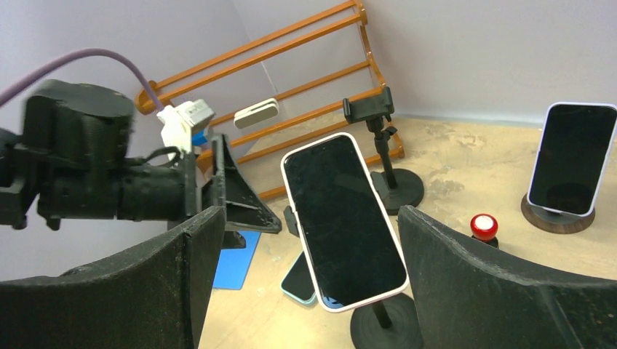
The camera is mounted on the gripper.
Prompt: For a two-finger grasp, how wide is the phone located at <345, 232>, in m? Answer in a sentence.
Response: A grasp on the phone located at <345, 232> requires a jaw opening of about 0.076 m.

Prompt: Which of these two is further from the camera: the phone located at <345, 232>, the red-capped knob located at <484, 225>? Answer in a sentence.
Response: Of the phone located at <345, 232> and the red-capped knob located at <484, 225>, the more remote from the camera is the red-capped knob.

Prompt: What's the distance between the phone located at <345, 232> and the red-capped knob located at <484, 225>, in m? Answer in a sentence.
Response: Measured in 3D, the distance from the phone located at <345, 232> to the red-capped knob located at <484, 225> is 0.278 m.

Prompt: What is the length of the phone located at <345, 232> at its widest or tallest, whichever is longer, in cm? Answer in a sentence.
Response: The real-world length of the phone located at <345, 232> comes to approximately 14.9 cm.

